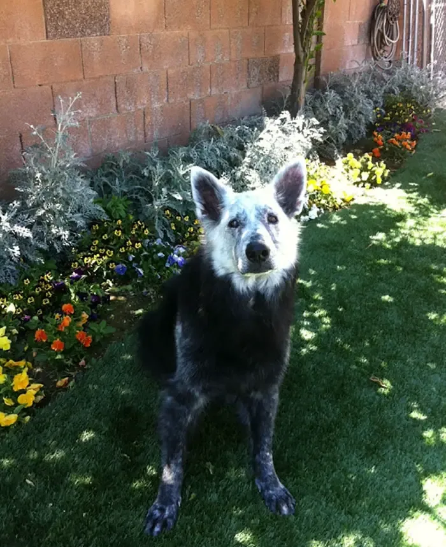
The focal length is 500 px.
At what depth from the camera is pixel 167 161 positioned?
16.8 ft

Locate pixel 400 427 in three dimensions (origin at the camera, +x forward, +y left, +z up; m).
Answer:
(2.93, -1.05, -0.91)

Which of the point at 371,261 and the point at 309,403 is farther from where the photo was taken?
the point at 371,261

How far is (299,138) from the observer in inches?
240

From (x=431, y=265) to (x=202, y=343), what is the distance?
316 centimetres

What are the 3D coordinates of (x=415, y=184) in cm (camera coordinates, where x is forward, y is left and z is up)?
(664, -258, 119)

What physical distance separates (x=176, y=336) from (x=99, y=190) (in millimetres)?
2595

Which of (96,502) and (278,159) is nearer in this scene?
(96,502)

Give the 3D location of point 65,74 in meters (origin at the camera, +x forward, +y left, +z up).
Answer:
(4.43, 1.41, 1.77)

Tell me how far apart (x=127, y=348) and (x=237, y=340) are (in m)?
1.29

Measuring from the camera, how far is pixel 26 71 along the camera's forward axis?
4.10 meters

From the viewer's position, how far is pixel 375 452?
2.75 metres

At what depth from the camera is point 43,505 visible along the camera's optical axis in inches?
92.0

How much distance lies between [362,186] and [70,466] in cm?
526

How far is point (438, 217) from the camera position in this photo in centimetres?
578

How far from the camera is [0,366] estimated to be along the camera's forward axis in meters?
2.83

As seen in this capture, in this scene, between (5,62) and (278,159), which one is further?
(278,159)

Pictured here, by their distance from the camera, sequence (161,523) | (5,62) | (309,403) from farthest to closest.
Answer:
(5,62) → (309,403) → (161,523)

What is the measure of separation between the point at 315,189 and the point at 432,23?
27.7 feet

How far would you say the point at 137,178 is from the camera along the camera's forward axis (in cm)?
496

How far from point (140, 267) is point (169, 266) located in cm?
24

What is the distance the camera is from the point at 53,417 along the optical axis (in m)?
2.84

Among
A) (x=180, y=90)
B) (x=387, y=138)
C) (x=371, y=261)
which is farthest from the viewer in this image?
(x=387, y=138)
